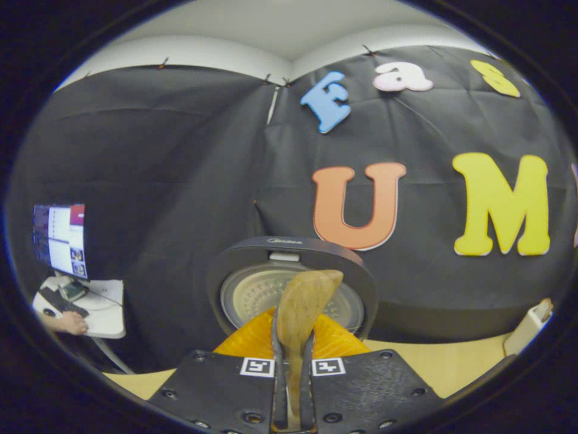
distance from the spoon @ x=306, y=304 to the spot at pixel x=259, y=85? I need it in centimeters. 130.1cm
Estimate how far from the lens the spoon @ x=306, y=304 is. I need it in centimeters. 9.8cm
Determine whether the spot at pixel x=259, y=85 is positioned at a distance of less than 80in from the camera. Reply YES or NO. YES
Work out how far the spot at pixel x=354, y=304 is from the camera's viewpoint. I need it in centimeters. 14.8cm
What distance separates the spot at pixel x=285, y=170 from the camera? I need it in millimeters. 819mm
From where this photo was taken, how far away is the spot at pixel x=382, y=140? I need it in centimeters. 56.8cm
